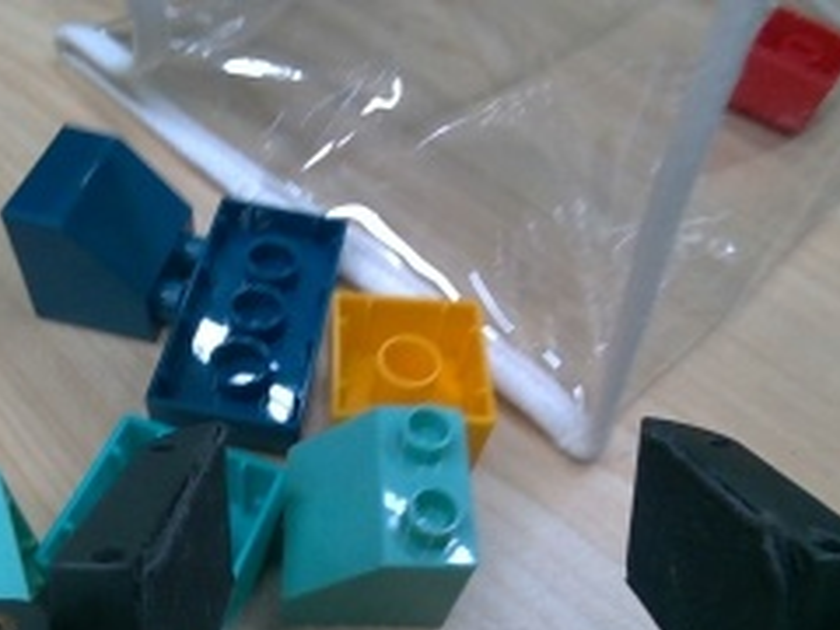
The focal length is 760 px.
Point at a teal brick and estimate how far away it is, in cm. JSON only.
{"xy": [379, 516], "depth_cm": 12.7}
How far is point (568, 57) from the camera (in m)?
0.266
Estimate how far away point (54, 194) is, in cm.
15.5
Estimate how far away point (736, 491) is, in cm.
7.8
